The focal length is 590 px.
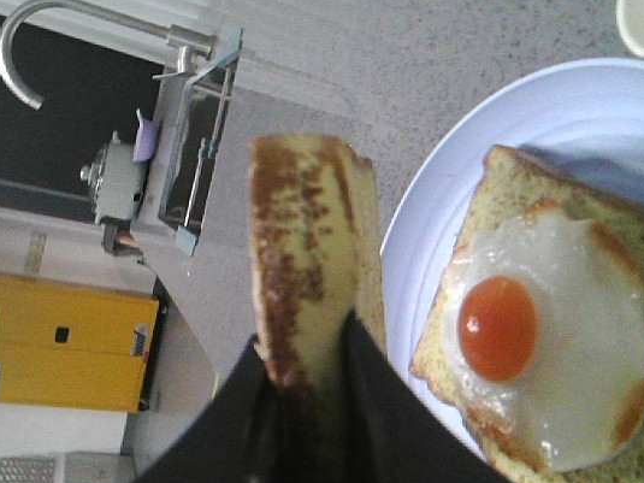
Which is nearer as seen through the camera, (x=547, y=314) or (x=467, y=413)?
(x=547, y=314)

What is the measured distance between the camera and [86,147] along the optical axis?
1.93 m

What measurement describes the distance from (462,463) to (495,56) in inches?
11.51

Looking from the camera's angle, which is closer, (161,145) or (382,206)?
(382,206)

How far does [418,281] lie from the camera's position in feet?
1.07

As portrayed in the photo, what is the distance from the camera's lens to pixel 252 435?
7.8 cm

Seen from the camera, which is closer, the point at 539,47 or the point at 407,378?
the point at 539,47

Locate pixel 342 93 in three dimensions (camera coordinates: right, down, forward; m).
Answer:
(0.018, -0.128, 0.508)

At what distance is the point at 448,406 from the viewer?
0.974 feet

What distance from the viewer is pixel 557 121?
0.820ft

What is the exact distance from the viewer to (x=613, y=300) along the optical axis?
18.9 cm

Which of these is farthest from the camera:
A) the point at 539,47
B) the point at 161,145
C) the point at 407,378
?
the point at 161,145

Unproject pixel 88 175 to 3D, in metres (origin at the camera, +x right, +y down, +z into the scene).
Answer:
(-0.734, -0.208, 1.836)

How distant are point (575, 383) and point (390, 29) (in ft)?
1.08

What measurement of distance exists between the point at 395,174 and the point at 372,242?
26.9 cm

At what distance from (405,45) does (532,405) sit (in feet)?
0.95

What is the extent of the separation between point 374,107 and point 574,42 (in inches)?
7.47

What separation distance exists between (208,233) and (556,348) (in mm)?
720

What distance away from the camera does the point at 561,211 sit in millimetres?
217

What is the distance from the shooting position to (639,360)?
178 millimetres

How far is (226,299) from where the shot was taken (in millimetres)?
709

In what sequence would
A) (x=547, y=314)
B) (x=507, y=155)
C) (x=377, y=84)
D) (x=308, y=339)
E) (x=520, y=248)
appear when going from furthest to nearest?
(x=377, y=84), (x=507, y=155), (x=520, y=248), (x=547, y=314), (x=308, y=339)

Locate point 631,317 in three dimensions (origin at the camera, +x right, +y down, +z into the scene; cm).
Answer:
(9.2, 2.2, 18.3)
